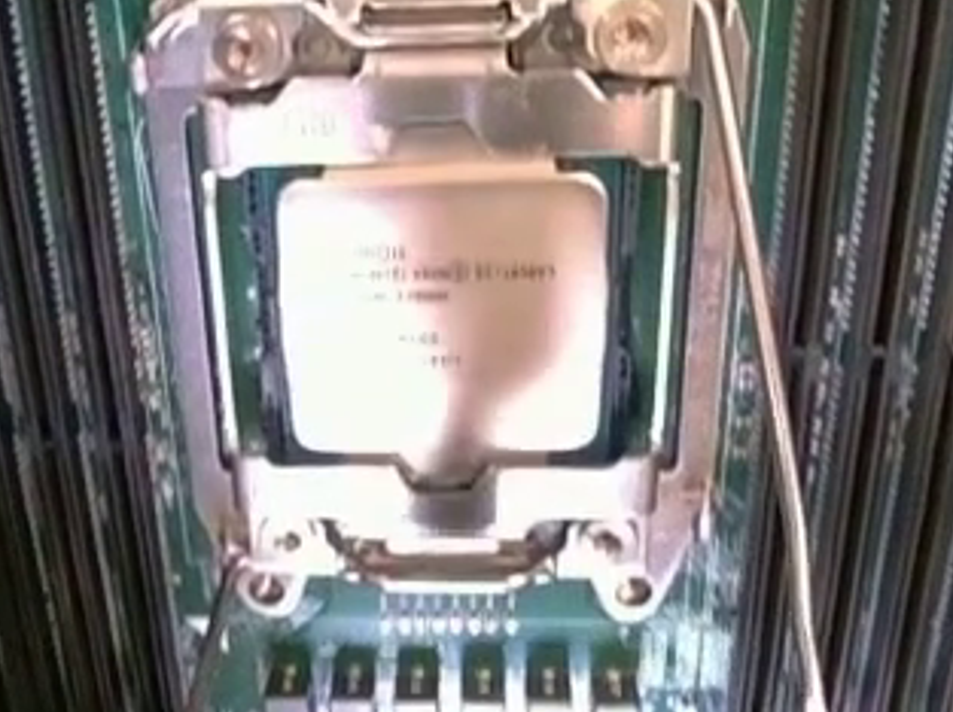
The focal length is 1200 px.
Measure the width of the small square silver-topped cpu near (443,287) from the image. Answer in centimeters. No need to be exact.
4
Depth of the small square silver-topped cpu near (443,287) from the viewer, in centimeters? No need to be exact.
16
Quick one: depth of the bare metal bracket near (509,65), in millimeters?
144
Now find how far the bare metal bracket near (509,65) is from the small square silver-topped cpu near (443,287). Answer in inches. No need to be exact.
1
